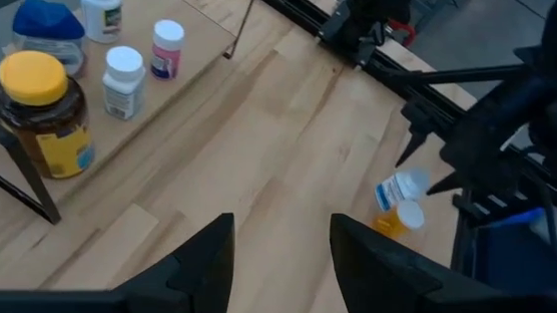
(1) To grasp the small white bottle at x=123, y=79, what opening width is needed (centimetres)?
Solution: Somewhere near 4.5 centimetres.
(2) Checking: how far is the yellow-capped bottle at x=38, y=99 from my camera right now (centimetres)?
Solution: 26.4 centimetres or so.
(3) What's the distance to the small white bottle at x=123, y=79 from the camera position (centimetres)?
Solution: Depth: 36.9 centimetres.
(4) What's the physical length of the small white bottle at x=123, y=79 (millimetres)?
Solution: I'd guess 89 millimetres.
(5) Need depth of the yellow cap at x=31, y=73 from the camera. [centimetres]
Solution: It's roughly 26.3 centimetres from the lens.
